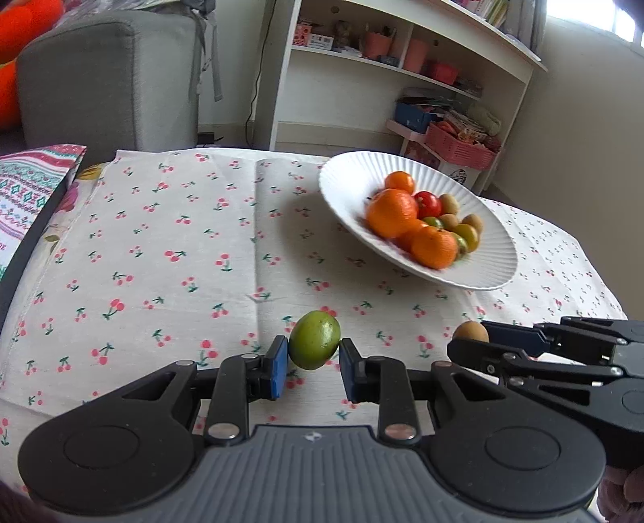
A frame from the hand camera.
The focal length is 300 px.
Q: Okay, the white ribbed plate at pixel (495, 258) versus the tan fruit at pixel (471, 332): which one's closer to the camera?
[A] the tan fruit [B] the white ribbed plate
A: [A]
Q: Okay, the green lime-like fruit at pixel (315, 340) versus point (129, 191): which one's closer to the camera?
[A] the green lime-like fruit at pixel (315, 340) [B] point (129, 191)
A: [A]
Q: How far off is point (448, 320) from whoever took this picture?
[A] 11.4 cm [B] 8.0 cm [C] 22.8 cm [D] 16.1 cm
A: [C]
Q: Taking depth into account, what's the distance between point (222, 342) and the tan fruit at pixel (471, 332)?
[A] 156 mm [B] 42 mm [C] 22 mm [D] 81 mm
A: [A]
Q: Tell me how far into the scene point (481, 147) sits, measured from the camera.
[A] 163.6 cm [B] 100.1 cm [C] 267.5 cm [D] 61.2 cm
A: [B]
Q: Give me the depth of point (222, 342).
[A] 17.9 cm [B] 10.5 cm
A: [A]
